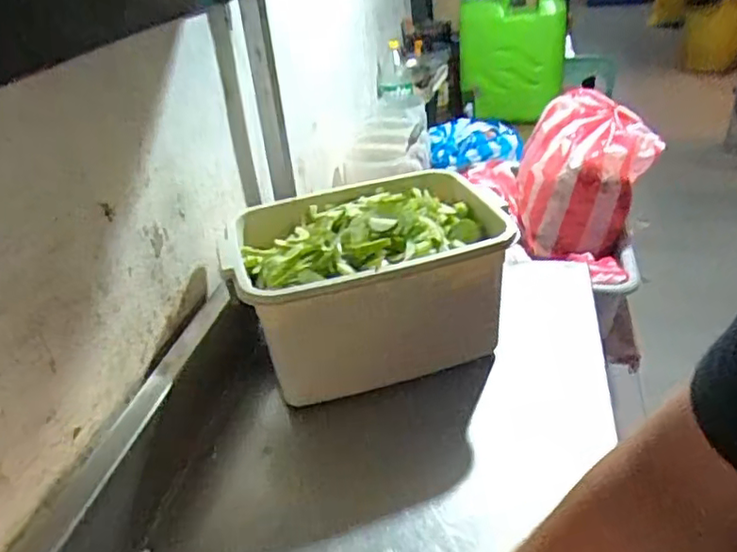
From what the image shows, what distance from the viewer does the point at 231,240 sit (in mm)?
774

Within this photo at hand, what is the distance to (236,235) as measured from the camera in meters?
0.80

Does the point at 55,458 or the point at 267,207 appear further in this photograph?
the point at 267,207

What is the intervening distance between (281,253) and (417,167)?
0.66 meters

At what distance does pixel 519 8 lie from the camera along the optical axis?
1892 millimetres

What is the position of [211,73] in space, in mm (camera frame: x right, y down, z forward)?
(-194, -251, 773)

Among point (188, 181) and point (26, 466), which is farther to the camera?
point (188, 181)

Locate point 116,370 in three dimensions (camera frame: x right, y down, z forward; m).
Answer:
(-0.258, 0.097, 0.639)

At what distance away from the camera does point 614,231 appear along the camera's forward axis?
1091mm

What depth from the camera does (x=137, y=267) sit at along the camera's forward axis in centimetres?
66.2

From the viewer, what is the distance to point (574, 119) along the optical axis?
112.4 cm

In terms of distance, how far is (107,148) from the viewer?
592 millimetres

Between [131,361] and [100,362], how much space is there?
0.05 metres

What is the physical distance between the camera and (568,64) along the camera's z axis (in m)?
2.21

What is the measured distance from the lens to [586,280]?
98.9 cm

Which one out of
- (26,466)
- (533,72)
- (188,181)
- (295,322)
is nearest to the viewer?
(26,466)

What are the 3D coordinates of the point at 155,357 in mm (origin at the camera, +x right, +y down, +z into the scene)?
(-242, 93, 710)

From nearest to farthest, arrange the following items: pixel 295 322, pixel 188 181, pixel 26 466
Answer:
pixel 26 466 → pixel 295 322 → pixel 188 181

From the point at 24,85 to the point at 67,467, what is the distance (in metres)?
0.33

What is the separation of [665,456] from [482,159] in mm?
1095

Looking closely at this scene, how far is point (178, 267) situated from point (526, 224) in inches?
26.67

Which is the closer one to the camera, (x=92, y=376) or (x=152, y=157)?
(x=92, y=376)

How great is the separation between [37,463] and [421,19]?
198.8 centimetres
